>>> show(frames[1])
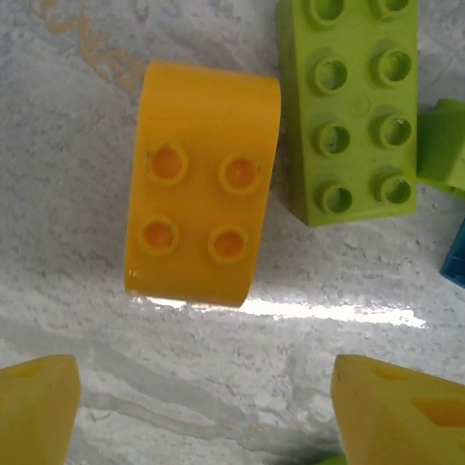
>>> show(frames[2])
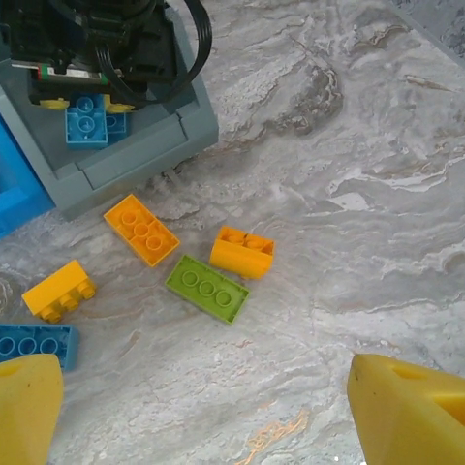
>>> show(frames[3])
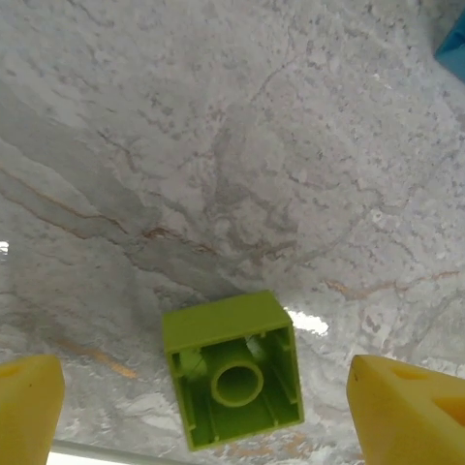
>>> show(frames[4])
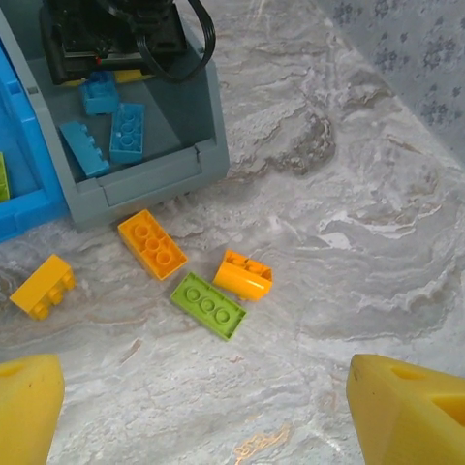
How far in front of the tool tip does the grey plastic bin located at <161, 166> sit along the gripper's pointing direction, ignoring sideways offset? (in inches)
10.0 inches
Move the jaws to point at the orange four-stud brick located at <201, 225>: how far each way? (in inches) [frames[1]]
0.0 inches to the left / 1.4 inches up
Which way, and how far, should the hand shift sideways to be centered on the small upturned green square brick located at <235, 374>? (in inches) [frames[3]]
0.3 inches to the right
